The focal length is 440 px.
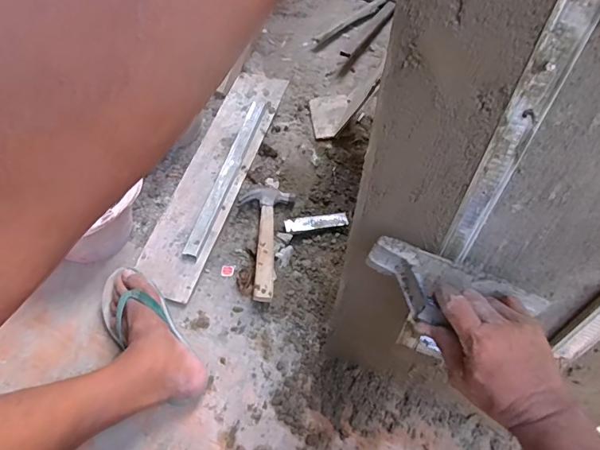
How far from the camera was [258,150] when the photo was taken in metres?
1.006

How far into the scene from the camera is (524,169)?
409 millimetres

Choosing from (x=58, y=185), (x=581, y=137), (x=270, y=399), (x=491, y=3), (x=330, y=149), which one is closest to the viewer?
(x=58, y=185)

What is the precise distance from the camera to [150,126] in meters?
0.162

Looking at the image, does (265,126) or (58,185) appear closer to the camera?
(58,185)

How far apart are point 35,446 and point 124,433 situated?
182mm

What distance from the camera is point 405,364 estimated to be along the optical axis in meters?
0.730

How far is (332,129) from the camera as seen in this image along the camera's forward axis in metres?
1.070

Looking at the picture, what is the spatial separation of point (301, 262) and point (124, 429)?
1.408 ft

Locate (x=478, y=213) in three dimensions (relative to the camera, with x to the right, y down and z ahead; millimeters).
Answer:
(182, -12, 450)

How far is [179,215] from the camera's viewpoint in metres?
0.939

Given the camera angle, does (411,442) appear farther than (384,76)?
Yes

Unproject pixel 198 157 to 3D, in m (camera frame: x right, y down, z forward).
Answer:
(-0.231, -0.155, 1.006)

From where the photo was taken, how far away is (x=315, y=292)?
2.823ft

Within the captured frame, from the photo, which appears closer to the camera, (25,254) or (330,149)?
(25,254)

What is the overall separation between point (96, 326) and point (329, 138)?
641 mm

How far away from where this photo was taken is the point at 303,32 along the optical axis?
1.423 m

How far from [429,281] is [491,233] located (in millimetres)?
85

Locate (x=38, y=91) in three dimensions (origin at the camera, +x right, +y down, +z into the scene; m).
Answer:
(-0.079, -0.040, 0.134)

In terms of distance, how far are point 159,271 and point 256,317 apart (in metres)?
0.219

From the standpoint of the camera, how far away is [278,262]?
900 mm

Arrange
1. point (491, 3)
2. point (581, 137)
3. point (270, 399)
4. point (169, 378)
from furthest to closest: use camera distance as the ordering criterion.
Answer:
point (270, 399) → point (169, 378) → point (581, 137) → point (491, 3)

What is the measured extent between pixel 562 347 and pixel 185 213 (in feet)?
2.344
